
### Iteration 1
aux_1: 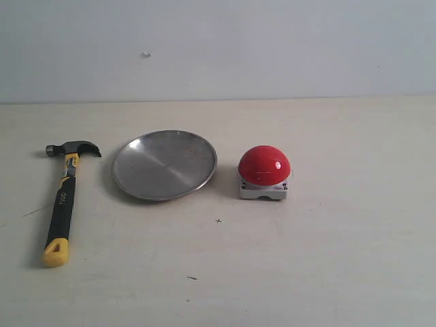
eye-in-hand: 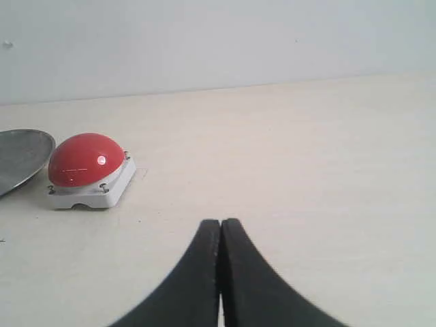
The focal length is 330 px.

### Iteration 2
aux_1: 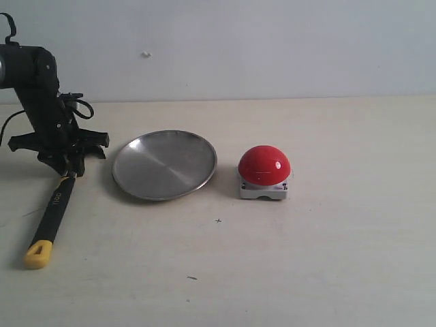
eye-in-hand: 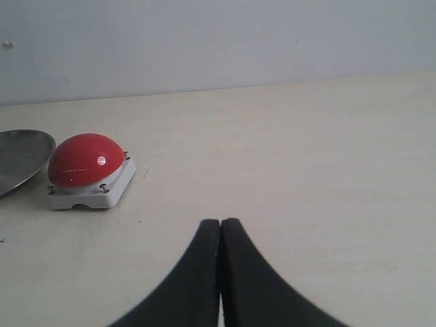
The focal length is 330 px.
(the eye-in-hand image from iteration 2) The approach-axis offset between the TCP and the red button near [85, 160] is 262 mm.
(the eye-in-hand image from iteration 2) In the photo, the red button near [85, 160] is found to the left of the gripper.
